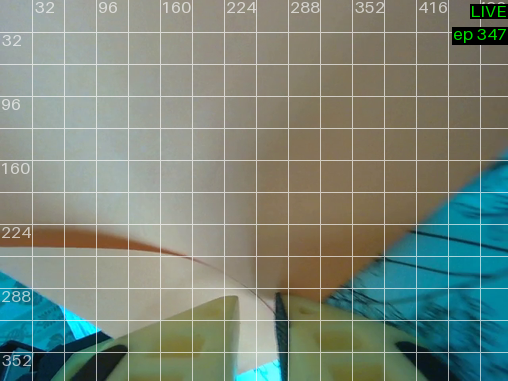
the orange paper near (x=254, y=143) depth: 7 centimeters
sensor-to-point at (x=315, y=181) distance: 7 centimeters
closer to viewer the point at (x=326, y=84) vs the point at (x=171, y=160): the point at (x=326, y=84)
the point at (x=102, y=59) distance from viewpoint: 7 centimeters
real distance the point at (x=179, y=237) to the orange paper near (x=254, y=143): 4 centimeters
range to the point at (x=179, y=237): 10 centimeters
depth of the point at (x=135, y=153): 8 centimeters
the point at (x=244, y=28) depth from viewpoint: 6 centimeters
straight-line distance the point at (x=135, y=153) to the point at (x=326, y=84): 5 centimeters
